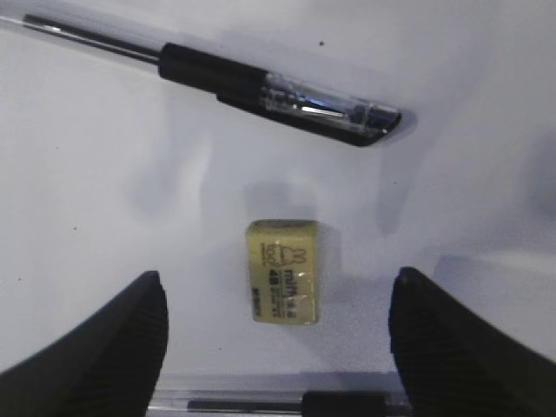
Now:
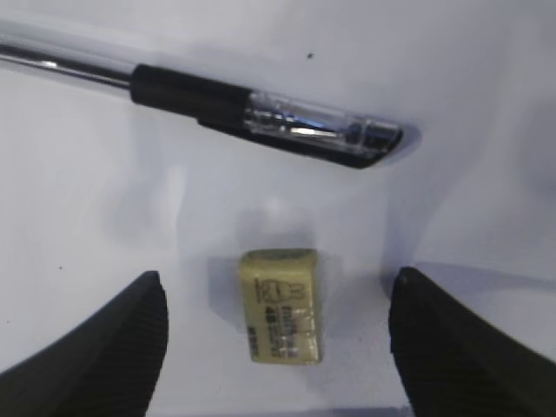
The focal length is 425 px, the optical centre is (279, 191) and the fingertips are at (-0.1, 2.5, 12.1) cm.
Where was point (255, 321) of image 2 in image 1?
[259, 282]
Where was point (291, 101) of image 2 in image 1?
[303, 83]
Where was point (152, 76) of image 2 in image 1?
[178, 54]
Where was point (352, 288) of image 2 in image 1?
[349, 258]
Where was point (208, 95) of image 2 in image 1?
[229, 73]
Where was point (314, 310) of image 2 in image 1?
[314, 274]
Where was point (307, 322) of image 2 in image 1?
[306, 285]
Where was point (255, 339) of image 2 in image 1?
[258, 299]
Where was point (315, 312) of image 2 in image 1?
[315, 276]
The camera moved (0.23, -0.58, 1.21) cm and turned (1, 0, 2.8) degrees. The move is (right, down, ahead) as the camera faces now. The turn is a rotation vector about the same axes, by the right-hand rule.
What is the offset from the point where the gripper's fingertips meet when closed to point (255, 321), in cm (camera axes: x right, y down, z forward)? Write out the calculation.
Match in image 1: (259, 282)
Lens distortion: small
Corrected for the turn = (259, 282) rotated by (-1, 0, -2.8) degrees = (264, 291)
Disparity in y = 291 - 321 = -30 px
Pixels from centre = 291 - 191 = 100 px
Depth = (focal length * move down - pixels from centre * move ahead) / disparity = (425 * (-0.58) - 100 * 1.21) / (-30) = (-246.5 - 121) / (-30) = -367.5 / (-30) = 12.2 cm
Right of the camera = (x - centre x) * depth / focal length = (255 - 279) * 12.2 / 425 = -0.7 cm
Down from the camera = (y - centre y) * depth / focal length = (321 - 191) * 12.2 / 425 = 3.7 cm
Offset = (right, down, depth) - fingertips = (-0.7, 3.7, 12.2) - (-0.1, 2.5, 12.1) = (-0.6, 1.2, 0.1) cm
Would closing now pinch that exact spot? maybe
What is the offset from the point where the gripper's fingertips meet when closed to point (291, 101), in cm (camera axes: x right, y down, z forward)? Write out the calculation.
Match in image 1: (303, 83)
Lens distortion: small
Corrected for the turn = (303, 83) rotated by (-1, 0, -2.8) degrees = (298, 90)
Disparity in y = 90 - 101 = -11 px
Pixels from centre = 90 - 191 = -101 px
Depth = (focal length * move down - pixels from centre * move ahead) / disparity = (425 * (-0.58) - (-101) * 1.21) / (-11) = (-246.5 - (-122.21)) / (-11) = -124.29 / (-11) = 11.3 cm
Right of the camera = (x - centre x) * depth / focal length = (291 - 279) * 11.3 / 425 = 0.3 cm
Down from the camera = (y - centre y) * depth / focal length = (101 - 191) * 11.3 / 425 = -2.4 cm
Offset = (right, down, depth) - fingertips = (0.3, -2.4, 11.3) - (-0.1, 2.5, 12.1) = (0.4, -4.9, -0.8) cm
Would closing now pinch that exact spot? no
